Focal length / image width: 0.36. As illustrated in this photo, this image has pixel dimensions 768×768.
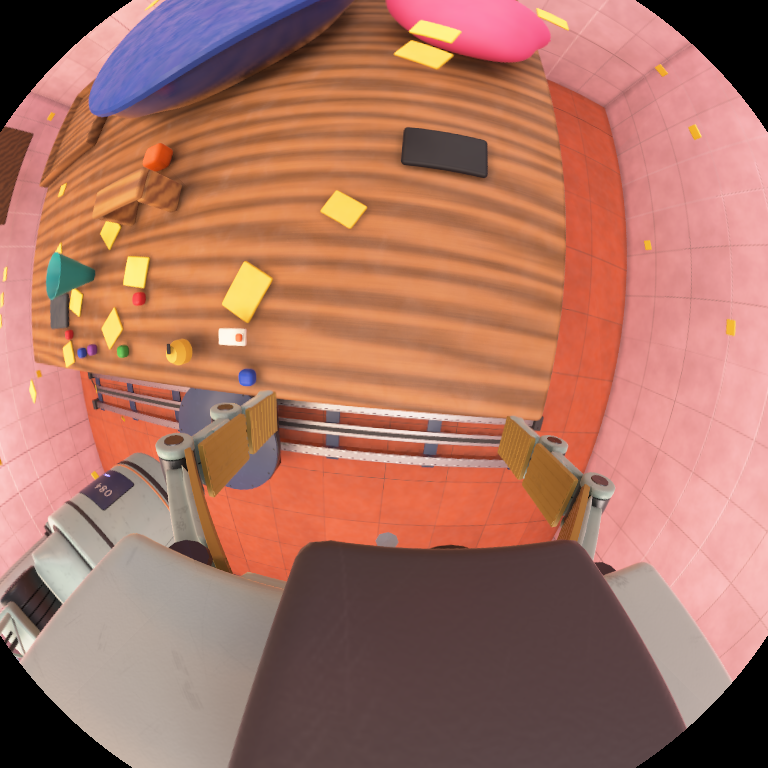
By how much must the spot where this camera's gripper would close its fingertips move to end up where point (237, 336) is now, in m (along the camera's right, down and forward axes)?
(-0.218, -0.099, 0.157)

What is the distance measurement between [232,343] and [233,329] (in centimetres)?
2.1

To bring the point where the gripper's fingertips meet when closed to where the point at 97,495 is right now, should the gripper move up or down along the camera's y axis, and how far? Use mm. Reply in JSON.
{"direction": "down", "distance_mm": 212}

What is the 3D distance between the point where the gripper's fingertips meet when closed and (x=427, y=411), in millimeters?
249

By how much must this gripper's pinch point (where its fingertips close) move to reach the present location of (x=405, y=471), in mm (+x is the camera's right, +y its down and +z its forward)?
(97, 384, 1061)

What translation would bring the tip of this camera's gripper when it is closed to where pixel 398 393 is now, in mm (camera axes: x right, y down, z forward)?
(18, -15, 232)

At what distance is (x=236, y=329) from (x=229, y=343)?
0.025 m

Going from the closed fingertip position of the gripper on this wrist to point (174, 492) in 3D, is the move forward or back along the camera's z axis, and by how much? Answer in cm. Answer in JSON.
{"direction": "back", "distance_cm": 11.8}

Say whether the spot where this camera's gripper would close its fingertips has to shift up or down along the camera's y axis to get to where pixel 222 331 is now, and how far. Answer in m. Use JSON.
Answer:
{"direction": "up", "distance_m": 0.110}

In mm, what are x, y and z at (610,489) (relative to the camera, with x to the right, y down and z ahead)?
(112, 52, 98)

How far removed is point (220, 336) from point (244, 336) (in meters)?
0.044

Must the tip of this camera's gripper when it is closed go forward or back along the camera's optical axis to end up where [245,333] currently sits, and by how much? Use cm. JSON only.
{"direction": "forward", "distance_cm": 16.6}

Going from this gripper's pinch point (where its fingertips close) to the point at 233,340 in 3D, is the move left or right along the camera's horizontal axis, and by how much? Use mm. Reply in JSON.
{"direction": "left", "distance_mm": 231}

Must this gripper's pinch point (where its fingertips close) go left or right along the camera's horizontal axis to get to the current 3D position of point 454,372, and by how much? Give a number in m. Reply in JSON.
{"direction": "right", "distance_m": 0.105}

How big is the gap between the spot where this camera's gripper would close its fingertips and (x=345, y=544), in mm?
181

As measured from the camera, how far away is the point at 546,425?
119.2 centimetres

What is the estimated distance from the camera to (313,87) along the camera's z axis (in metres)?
0.287

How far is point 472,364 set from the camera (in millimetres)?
420

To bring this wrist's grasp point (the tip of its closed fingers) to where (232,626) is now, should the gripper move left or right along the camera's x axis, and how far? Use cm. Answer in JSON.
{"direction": "left", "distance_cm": 2.6}

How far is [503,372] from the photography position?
422mm
